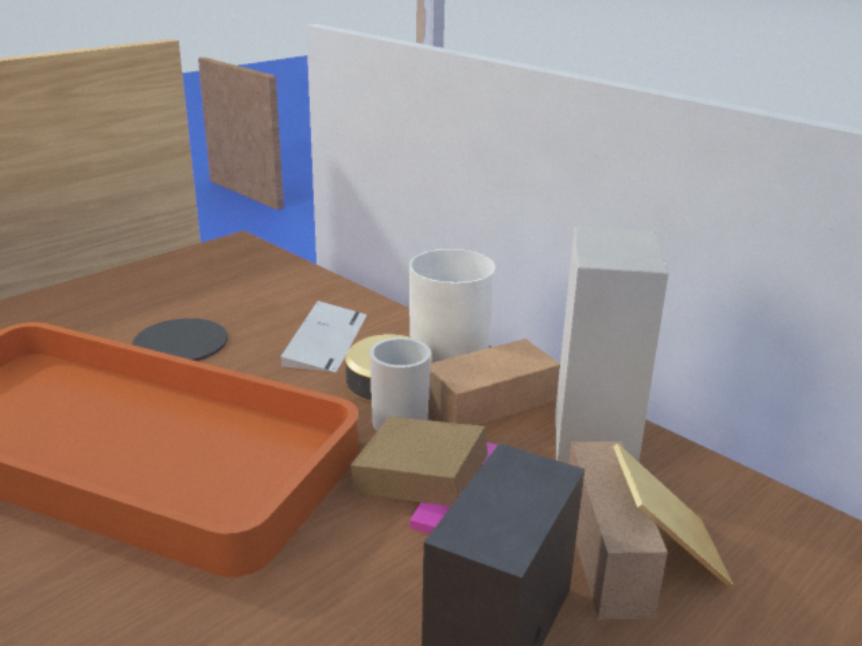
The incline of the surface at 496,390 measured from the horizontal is 89 deg.
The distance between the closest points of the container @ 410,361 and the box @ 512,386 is 11 millimetres.
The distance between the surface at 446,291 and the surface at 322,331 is 170 millimetres.
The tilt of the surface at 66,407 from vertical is 90 deg.
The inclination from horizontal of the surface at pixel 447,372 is 1 deg.
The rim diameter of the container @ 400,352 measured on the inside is 47 millimetres.
